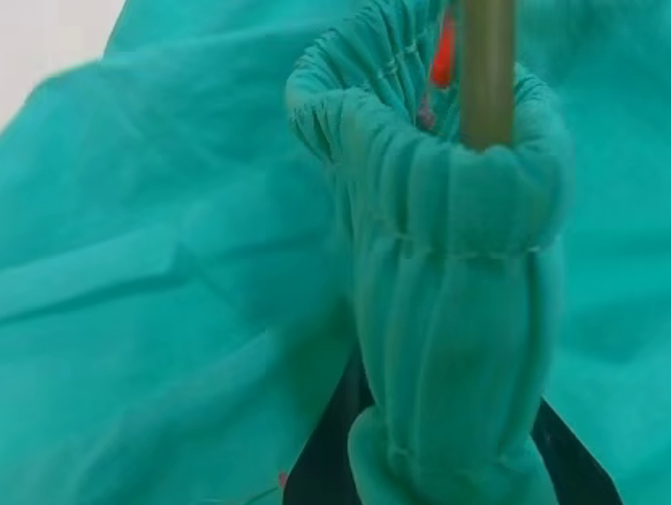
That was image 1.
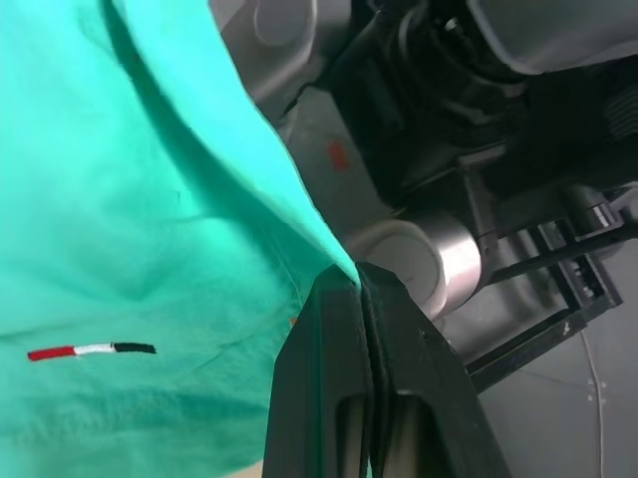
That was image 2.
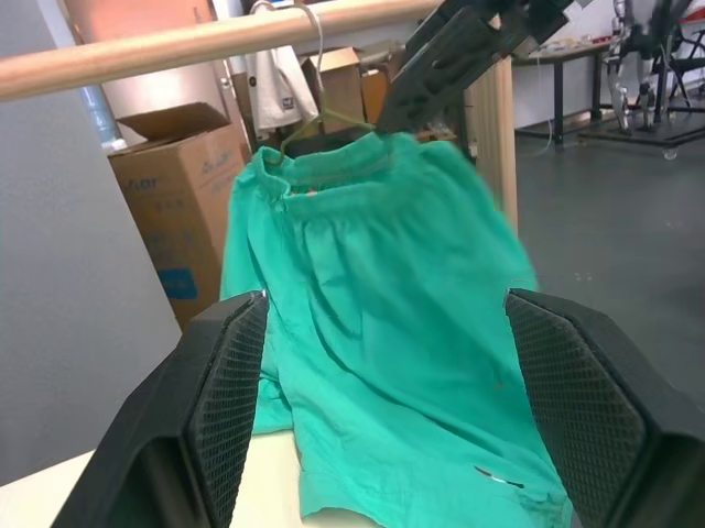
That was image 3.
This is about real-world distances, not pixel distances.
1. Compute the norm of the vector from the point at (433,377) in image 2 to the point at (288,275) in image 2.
5.3 cm
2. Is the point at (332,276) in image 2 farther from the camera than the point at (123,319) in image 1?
No
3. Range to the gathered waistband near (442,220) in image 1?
5.3 cm
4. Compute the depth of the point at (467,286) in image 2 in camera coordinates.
31.6 cm
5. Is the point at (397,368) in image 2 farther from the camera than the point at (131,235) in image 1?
No
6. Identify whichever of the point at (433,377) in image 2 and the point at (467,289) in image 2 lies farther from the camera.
The point at (467,289) in image 2
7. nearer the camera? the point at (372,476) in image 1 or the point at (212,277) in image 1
The point at (372,476) in image 1
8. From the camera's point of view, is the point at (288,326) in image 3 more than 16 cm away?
Yes
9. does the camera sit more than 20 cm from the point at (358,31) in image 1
No
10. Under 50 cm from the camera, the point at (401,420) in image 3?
Yes
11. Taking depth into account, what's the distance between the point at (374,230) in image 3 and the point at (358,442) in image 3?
16.3 cm
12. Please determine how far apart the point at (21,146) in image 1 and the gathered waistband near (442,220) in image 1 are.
12.7 cm
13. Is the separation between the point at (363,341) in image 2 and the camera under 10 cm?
Yes
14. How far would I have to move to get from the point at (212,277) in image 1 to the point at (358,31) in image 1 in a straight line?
5.9 cm
